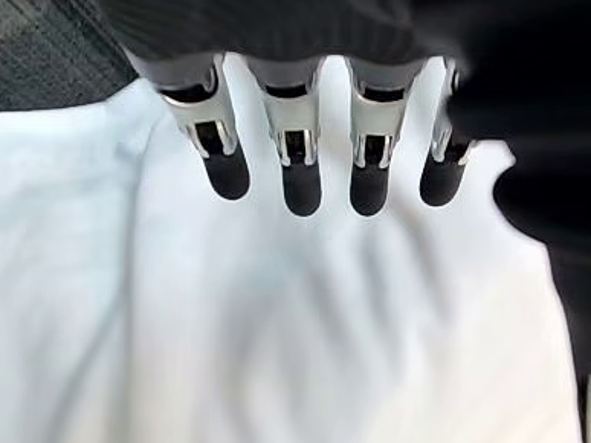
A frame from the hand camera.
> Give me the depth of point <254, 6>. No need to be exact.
The depth is 8 centimeters.
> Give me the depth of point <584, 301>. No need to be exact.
The depth is 6 centimeters.
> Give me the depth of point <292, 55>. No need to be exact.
The depth is 9 centimeters.
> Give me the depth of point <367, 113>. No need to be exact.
The depth is 15 centimeters.
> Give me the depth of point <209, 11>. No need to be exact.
The depth is 8 centimeters.
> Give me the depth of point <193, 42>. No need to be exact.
The depth is 9 centimeters.
